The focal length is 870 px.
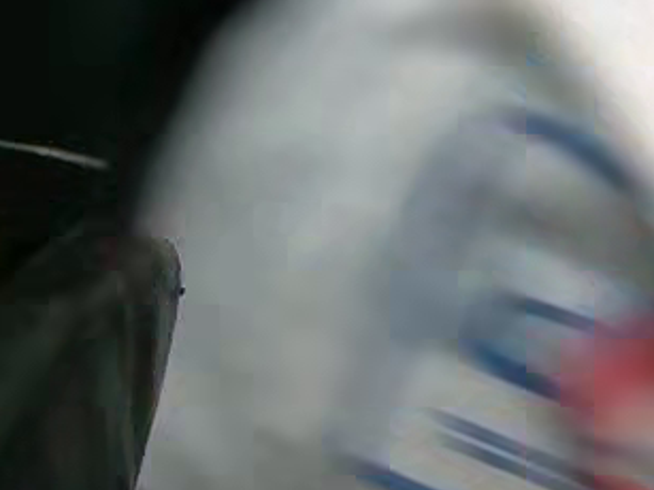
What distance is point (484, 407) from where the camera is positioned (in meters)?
0.189

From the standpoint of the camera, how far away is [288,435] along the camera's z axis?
198 mm

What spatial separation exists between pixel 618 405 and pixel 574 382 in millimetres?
10

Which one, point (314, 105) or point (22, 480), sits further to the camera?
point (314, 105)

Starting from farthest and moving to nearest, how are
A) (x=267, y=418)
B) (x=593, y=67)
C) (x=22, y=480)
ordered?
(x=267, y=418) > (x=593, y=67) > (x=22, y=480)

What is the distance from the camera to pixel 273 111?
200mm

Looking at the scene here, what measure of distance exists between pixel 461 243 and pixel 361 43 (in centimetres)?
5.1

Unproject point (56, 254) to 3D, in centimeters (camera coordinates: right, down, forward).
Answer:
(-2.6, 0.1, 8.5)

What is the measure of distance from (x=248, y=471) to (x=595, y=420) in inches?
3.12

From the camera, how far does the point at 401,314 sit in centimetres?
19.1

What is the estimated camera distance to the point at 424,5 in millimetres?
187

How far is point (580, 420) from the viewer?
18.0 centimetres

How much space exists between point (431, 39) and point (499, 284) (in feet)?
0.179

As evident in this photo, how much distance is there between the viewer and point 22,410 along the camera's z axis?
0.215 feet

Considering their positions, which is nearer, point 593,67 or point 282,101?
point 593,67

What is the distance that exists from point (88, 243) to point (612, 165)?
0.114 meters

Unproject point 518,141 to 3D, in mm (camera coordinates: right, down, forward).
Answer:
(39, -21, 175)

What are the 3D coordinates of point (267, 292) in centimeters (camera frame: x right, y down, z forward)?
(-1.3, 1.1, 19.6)

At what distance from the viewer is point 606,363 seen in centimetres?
17.6

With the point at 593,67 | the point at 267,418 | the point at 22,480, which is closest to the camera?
the point at 22,480

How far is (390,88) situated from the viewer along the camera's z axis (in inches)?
7.36

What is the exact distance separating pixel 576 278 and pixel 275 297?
2.60 inches
